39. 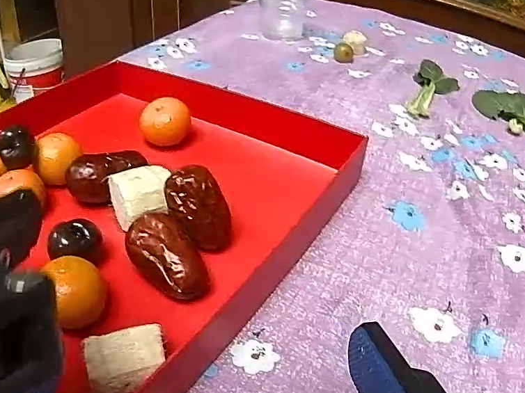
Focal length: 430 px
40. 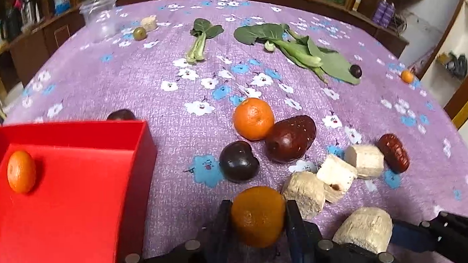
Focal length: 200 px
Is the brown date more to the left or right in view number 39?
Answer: left
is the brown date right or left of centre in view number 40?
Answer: right
